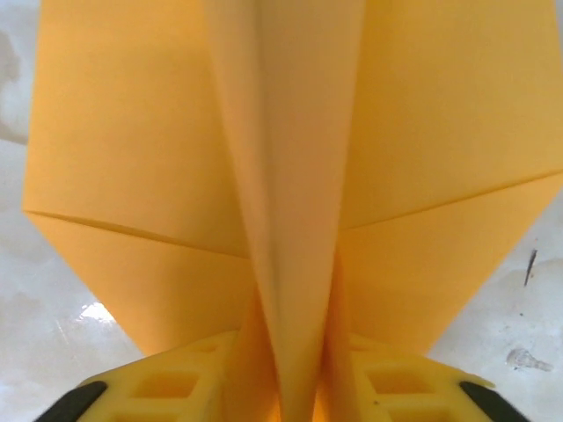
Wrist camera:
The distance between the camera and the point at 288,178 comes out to 81 mm.
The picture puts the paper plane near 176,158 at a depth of 80 mm.
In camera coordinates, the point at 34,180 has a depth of 79 mm.
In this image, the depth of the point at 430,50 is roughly 74 mm.
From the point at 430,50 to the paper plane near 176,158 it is 61 mm.
